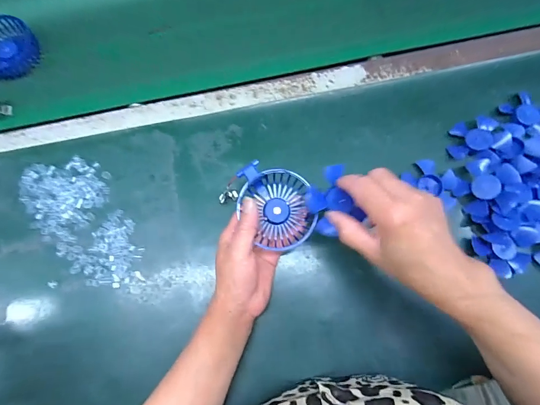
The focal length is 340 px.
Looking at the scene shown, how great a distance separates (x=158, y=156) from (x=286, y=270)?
227 mm

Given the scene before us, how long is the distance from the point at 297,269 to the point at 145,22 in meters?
0.474

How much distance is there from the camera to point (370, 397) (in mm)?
291

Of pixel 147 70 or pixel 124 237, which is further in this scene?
pixel 147 70

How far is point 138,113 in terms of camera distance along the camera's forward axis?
1.538 ft

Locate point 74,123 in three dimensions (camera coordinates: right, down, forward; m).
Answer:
(-0.272, -0.110, 0.467)

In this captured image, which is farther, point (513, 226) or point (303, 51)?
point (303, 51)

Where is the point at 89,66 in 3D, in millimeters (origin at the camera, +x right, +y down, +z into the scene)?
(-302, -228, 562)

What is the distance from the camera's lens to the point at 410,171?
0.445 meters

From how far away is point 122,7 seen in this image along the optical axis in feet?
1.785

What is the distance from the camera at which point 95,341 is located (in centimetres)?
41.1

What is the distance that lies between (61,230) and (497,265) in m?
0.548

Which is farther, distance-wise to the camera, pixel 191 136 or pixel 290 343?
pixel 191 136

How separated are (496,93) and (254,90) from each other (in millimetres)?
346

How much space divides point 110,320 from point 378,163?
0.394 m

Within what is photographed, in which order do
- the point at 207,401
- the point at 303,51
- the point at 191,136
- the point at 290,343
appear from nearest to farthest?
the point at 207,401 < the point at 290,343 < the point at 191,136 < the point at 303,51

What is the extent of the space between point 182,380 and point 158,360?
6.8 cm

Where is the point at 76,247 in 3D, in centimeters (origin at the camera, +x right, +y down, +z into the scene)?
(-24.6, 5.7, 42.7)

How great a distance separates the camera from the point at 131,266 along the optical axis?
1.387ft

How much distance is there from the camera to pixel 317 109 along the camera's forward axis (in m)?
0.469

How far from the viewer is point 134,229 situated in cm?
43.1

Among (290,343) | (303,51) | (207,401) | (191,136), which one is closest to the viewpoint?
(207,401)

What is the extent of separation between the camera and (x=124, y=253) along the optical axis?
423 millimetres
